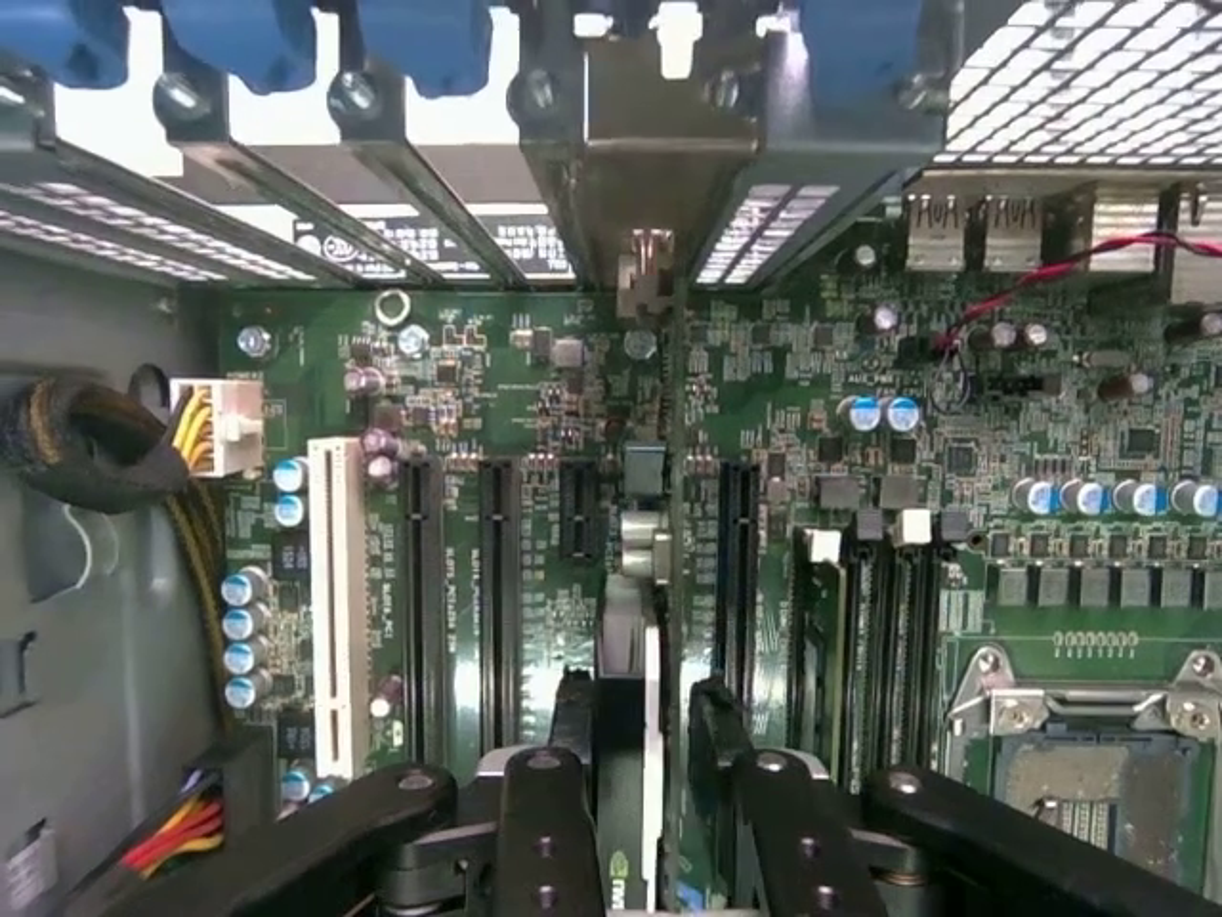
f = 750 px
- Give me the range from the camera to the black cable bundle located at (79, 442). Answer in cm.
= 14.0
